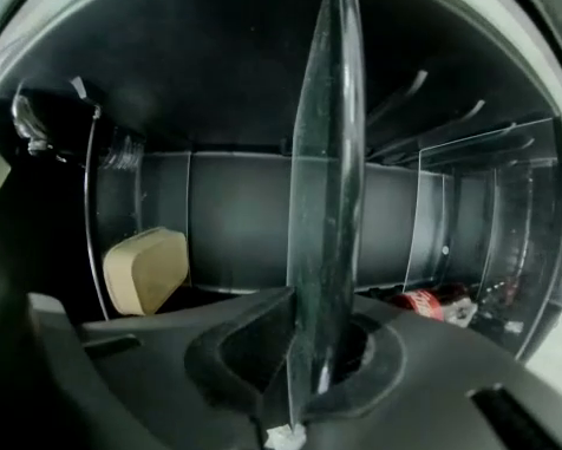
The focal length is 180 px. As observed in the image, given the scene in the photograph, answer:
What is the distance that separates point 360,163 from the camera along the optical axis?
5.9 centimetres

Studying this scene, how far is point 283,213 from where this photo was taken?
1.151ft

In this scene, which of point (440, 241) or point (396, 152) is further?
point (440, 241)

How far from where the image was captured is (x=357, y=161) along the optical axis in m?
0.059

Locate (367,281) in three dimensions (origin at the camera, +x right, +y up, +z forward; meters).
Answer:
(0.200, -0.138, 0.388)

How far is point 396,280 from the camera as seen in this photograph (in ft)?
1.280

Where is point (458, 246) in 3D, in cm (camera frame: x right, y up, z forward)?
(46.0, -7.4, 34.2)

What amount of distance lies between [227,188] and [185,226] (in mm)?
120

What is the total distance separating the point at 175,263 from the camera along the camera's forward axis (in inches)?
12.49

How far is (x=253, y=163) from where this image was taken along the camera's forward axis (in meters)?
0.333

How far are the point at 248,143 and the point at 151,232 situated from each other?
0.241 m

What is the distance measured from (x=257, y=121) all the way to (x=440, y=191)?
46.4cm

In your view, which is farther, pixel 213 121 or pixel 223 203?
pixel 223 203

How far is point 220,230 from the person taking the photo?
1.178 ft

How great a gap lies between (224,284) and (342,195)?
377 mm

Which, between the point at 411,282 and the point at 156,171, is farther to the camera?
the point at 411,282

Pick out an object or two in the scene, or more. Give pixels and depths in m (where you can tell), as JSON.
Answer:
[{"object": "tan box", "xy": [145, 269], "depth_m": 0.233}, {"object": "shelf", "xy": [321, 135]}, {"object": "red can", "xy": [424, 304], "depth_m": 0.146}]

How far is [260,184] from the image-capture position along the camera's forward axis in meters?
0.341
